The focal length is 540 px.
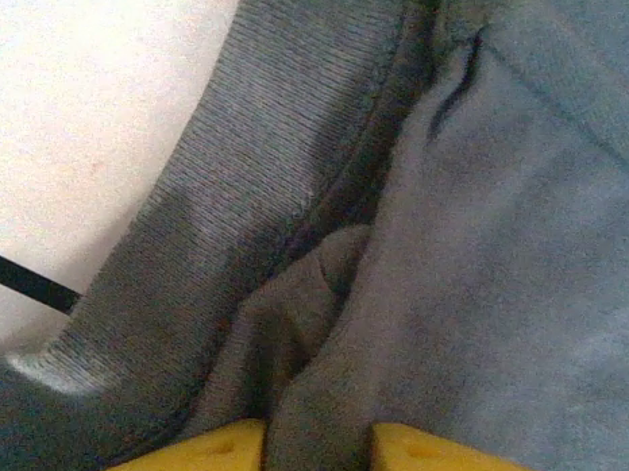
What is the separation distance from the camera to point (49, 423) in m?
0.08

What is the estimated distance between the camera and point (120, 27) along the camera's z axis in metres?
0.09

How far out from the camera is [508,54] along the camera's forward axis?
0.10 m

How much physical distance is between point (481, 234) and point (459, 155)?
15 mm

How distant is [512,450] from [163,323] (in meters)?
0.07

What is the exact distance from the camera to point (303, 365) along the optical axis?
86 mm

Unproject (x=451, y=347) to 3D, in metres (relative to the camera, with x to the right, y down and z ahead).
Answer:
(0.025, 0.020, 0.095)

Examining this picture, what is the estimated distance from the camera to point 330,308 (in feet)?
0.28

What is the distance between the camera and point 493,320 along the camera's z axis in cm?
9.8

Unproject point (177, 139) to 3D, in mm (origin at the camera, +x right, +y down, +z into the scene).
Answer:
(-23, -16, 89)

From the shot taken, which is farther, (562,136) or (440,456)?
(562,136)

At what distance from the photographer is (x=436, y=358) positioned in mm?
94

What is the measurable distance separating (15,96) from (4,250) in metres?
0.02

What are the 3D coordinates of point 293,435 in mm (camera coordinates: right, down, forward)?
(-3, 31, 81)

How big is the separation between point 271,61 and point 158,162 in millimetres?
25

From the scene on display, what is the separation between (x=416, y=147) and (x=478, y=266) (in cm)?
2.5

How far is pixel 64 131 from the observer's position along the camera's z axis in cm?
8.4

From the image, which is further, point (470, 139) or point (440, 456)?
point (470, 139)

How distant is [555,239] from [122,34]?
0.09 m

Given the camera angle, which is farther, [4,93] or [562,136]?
[562,136]

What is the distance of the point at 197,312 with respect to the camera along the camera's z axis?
0.09 m
